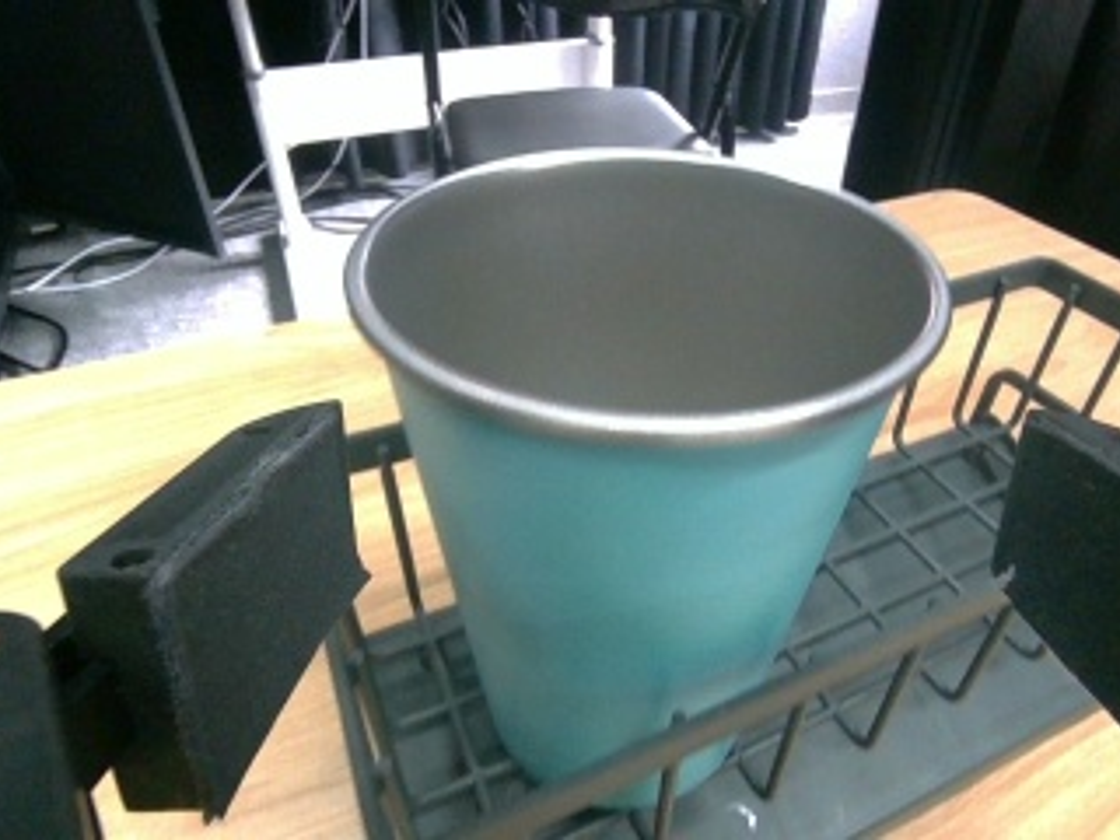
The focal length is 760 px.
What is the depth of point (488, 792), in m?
0.169
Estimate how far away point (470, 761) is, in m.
0.178
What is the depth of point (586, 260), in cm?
15.1
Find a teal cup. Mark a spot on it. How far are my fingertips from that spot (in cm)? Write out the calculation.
Where the fingertips would meet: pixel (670, 471), depth ≈ 11.4 cm
Teal cup: pixel (652, 320), depth ≈ 15.8 cm
Forward = object depth − fingertip depth = 15.8 − 11.4 = 4.4 cm
Right of the fingertips ≈ 0.0 cm
Down from the fingertips ≈ -2.8 cm
Total distance = √(forward² + right² + down²) = √(4.4² + 0.0² + (-2.8)²) = 5.2 cm
